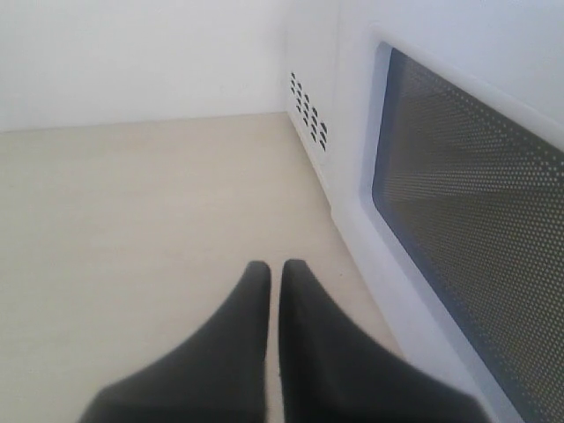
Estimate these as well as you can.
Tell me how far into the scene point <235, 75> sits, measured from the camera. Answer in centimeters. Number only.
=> 50.5
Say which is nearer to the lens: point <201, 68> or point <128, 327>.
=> point <128, 327>
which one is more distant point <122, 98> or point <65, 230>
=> point <122, 98>
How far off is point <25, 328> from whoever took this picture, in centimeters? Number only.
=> 25.9
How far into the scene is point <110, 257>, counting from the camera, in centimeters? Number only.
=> 30.9
